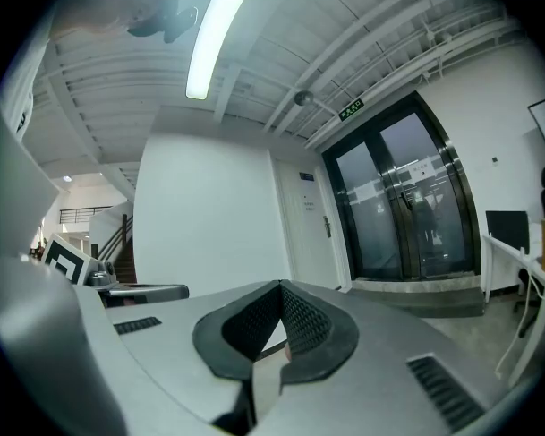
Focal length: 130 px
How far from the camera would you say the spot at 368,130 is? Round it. about 61 in
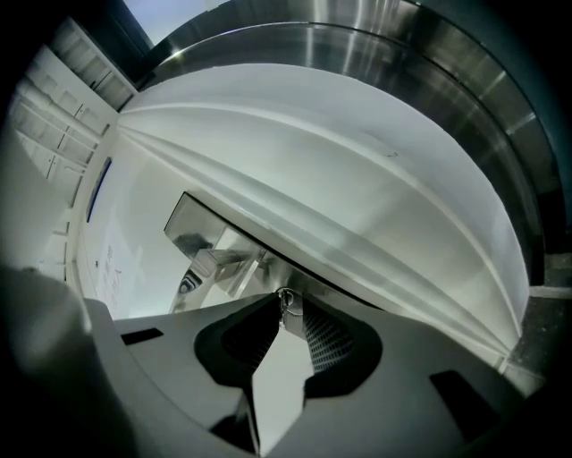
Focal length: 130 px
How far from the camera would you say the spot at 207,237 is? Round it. about 6 in
